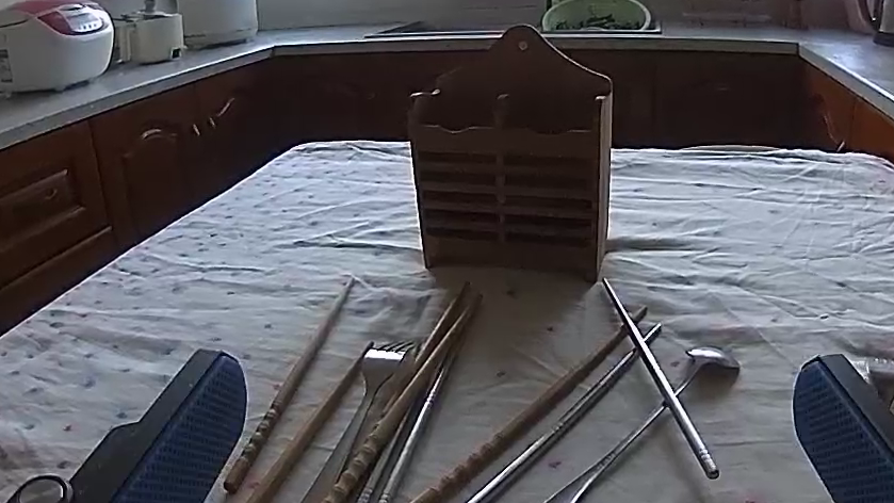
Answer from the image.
For the thin metal utensil at column 706, row 358 to get to the fork at column 382, row 363, it must be dragged across the image to the left.
Vertical direction in the photo, the wooden utensil holder at column 511, row 132 to the fork at column 382, row 363: down.
The wooden utensil holder at column 511, row 132 is the target; the vertical direction the thin metal chopstick at column 641, row 344 needs to travel in the image is up.
The answer for where the wooden utensil holder at column 511, row 132 is vertically in the image relative to the thin metal utensil at column 706, row 358 is up.
To place the wooden utensil holder at column 511, row 132 at the thin metal utensil at column 706, row 358, the robot would have to move it horizontally to the right in the image.
If the fork at column 382, row 363 were picked up and set down at the thin metal chopstick at column 641, row 344, it would have traveled across the image to the right.
